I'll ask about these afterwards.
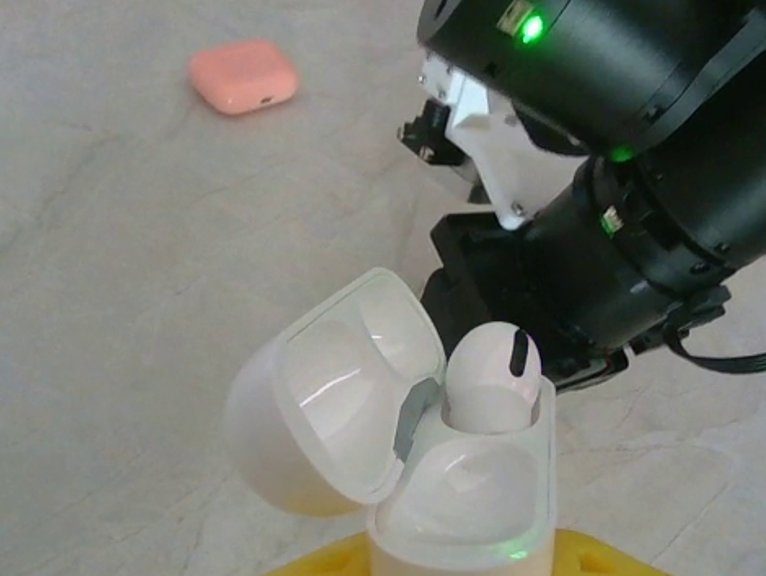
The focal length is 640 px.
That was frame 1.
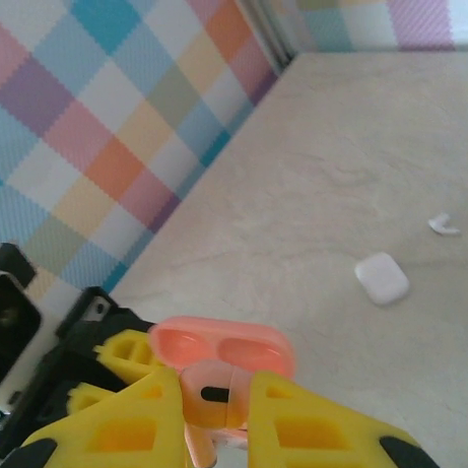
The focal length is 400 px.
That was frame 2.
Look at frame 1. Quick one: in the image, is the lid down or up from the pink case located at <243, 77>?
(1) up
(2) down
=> 2
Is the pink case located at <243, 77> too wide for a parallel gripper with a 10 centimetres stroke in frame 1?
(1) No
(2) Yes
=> 1
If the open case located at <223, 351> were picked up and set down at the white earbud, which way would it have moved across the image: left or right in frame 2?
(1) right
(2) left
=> 1
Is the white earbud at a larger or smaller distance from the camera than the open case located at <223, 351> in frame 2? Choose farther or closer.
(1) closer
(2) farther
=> 2
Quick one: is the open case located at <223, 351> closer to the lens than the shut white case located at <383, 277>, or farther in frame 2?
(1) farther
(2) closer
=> 2
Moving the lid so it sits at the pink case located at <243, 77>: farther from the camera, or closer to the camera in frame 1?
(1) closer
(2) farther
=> 2
